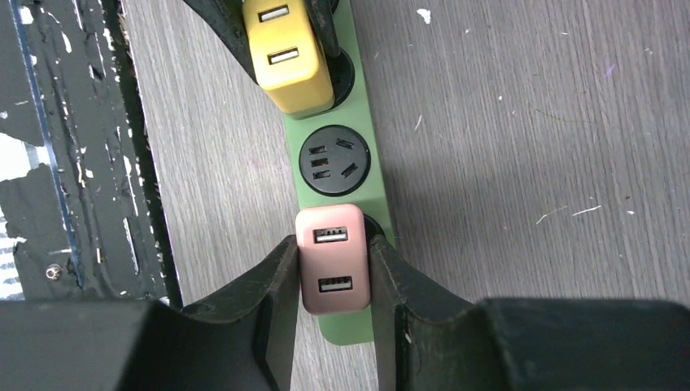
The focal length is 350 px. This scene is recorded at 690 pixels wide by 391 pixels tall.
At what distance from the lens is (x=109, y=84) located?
0.23 metres

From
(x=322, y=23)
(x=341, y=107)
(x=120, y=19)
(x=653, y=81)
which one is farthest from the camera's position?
(x=120, y=19)

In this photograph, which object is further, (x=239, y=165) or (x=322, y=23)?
(x=239, y=165)

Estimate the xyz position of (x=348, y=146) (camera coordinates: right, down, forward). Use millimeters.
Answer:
(4, -27, 176)

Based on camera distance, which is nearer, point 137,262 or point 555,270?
point 555,270

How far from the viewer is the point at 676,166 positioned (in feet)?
0.67

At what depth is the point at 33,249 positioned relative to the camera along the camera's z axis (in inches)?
9.54

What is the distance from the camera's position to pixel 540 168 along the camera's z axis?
0.21m

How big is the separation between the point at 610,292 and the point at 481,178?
10.4cm

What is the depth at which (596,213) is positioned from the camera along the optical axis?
0.686ft

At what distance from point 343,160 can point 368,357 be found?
134 mm

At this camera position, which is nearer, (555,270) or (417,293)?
(417,293)

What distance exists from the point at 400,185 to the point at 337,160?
0.195 feet

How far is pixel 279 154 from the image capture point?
226 mm

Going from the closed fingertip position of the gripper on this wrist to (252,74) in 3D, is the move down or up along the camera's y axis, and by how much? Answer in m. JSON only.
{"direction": "up", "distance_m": 0.072}

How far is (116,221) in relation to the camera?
23.9 cm

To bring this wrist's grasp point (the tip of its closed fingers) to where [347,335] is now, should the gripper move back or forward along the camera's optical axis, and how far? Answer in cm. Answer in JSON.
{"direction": "forward", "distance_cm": 2.2}

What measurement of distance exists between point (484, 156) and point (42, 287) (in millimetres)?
310

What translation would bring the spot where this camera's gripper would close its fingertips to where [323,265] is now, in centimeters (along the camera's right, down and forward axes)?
(-0.3, 0.6, -2.1)

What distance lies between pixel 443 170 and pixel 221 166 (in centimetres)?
14.2

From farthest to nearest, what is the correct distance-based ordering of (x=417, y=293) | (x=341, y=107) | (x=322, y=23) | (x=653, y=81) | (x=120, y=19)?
1. (x=120, y=19)
2. (x=653, y=81)
3. (x=341, y=107)
4. (x=322, y=23)
5. (x=417, y=293)

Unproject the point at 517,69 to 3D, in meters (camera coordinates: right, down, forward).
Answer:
(0.105, -0.078, 0.208)

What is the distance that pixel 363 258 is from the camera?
0.424ft

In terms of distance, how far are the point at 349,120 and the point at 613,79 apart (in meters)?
0.16

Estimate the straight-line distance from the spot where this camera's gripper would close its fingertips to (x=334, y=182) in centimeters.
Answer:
3.8

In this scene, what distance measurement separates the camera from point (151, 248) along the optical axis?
0.779 ft

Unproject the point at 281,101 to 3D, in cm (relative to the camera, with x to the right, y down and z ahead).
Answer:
(-2.5, -4.2, 14.9)
